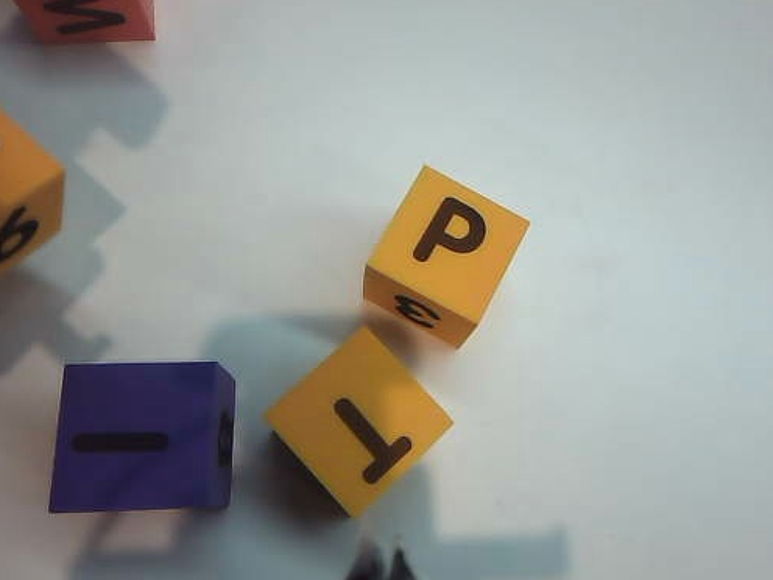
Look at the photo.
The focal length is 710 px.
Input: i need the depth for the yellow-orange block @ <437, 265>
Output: 27.9 cm
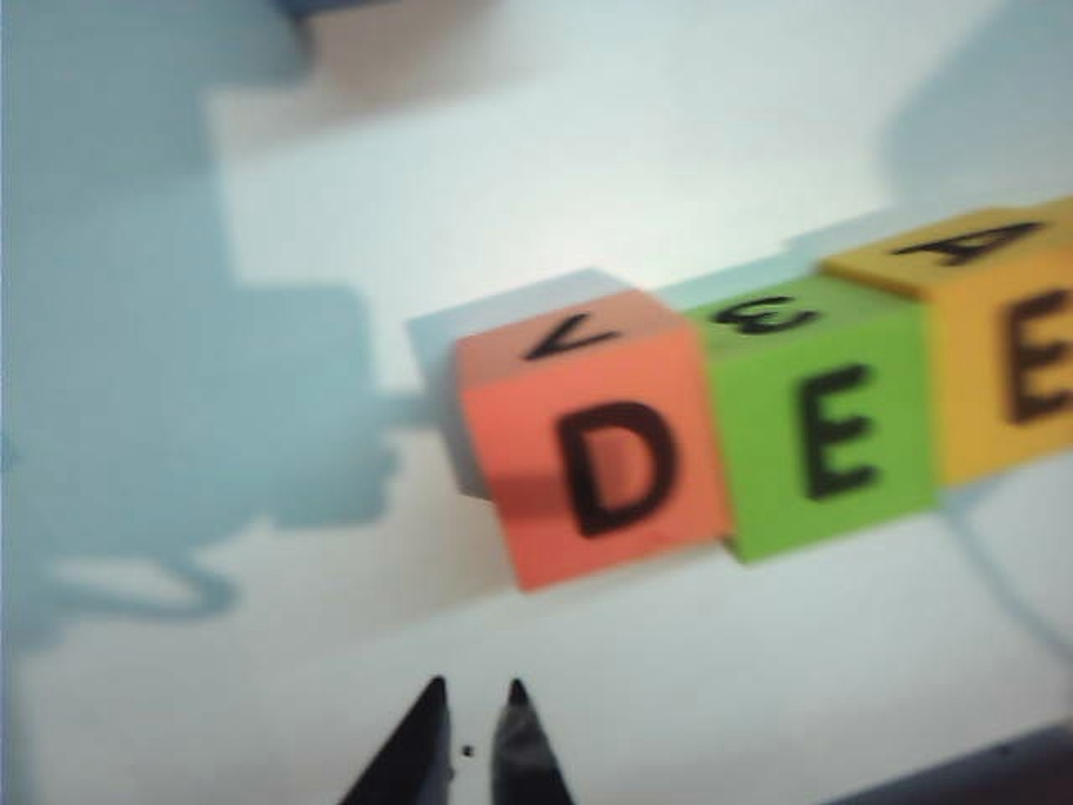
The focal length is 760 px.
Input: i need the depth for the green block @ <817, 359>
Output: 16.0 cm
